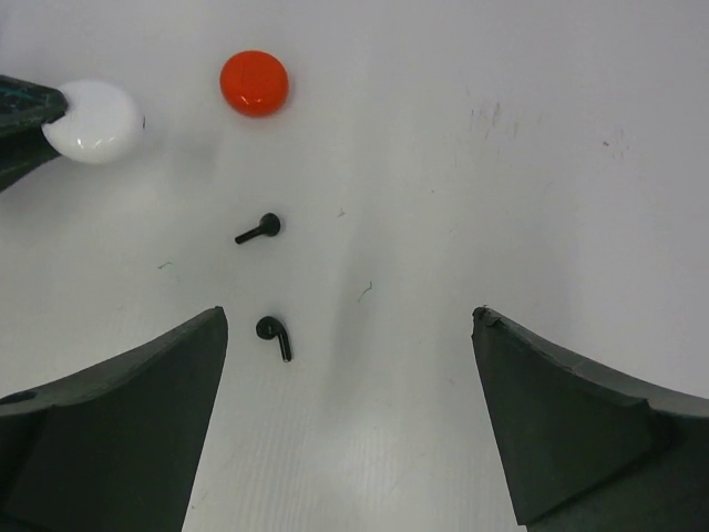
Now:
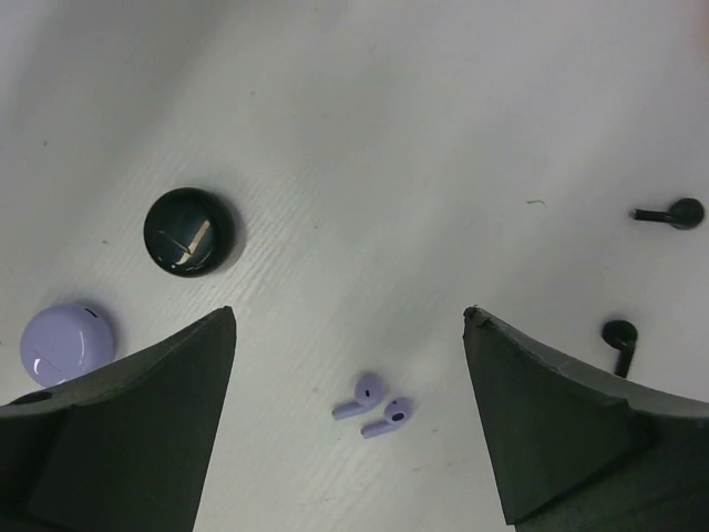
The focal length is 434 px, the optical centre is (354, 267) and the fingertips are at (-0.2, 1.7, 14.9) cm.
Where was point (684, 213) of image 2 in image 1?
[266, 223]
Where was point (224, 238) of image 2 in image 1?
out of view
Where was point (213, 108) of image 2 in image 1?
out of view
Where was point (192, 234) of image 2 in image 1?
out of view
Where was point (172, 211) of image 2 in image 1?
out of view
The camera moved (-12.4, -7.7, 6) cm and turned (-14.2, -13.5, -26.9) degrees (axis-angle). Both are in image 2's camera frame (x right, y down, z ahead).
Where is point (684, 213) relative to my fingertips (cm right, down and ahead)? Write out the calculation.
Same point in image 1: (266, 223)
Lens distortion: small
With the camera's turn undone = (266, 223) rotated by (14.2, 13.5, 26.9) degrees = (421, 101)
Disparity in x = 421 - 684 = -263 px
Pixels from centre = 421 - 354 = 67 px
Depth = (focal length × move right - pixels from centre × move ahead) / disparity = (434 × (-12.4) - 67 × 6) / (-263) = (-5381.6 - 402) / (-263) = -5783.6 / (-263) = 22.0 cm
Right of the camera ≈ 17.0 cm
Down from the camera ≈ -2.8 cm
Offset = (right, down, depth) - fingertips = (17.0, -2.8, 22.0) - (-0.2, 1.7, 14.9) = (17.2, -4.5, 7.1) cm
If I closed now, would that point be between the fingertips? no
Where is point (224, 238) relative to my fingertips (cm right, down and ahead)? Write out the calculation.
Same point in image 1: out of view, so can't triangulate
Estimated depth ≈ 23.0 cm
Right of the camera = (x - centre x) × depth / focal length = (224 - 354) × 23.0 / 434 = -6.9 cm
Down from the camera = (y - centre y) × depth / focal length = (238 - 267) × 23.0 / 434 = -1.5 cm
Offset = (right, down, depth) - fingertips = (-6.9, -1.5, 23.0) - (-0.2, 1.7, 14.9) = (-6.7, -3.2, 8.1) cm
If I closed now, would that point be between the fingertips? no
